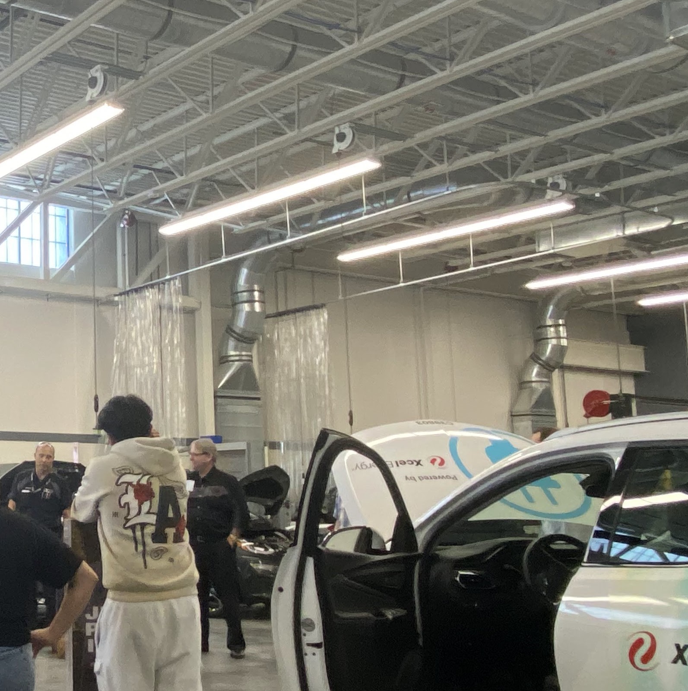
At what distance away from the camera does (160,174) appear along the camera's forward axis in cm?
1525

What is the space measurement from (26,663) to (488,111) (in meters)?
8.72

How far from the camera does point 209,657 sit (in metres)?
7.92

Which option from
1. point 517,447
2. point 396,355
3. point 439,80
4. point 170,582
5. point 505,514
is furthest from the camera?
point 396,355

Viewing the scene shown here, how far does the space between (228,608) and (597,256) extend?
1223 centimetres

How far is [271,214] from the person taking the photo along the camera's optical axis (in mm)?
15661

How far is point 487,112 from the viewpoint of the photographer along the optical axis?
10882mm

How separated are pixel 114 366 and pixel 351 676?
11.7 m

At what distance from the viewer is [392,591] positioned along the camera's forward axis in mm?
4255

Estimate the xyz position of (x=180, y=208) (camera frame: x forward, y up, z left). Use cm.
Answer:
(1634, 207, 247)

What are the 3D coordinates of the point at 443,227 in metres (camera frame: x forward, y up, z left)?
(13.21, 1.42, -1.20)

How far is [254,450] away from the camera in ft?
52.0

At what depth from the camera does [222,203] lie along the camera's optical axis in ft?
37.6

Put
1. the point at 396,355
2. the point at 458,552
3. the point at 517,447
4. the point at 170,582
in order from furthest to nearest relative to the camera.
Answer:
the point at 396,355, the point at 517,447, the point at 458,552, the point at 170,582

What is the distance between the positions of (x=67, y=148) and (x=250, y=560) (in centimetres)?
654

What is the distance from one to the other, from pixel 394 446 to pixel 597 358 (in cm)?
1489

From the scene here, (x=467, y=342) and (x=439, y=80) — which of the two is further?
(x=467, y=342)

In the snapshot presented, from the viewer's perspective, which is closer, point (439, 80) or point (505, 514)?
point (505, 514)

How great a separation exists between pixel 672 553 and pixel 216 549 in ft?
17.0

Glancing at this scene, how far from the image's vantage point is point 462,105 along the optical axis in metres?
12.5

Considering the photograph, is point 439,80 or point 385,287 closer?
point 439,80

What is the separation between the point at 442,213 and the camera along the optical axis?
16358mm

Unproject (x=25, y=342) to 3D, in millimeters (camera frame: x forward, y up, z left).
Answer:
(14983, 35, 4432)
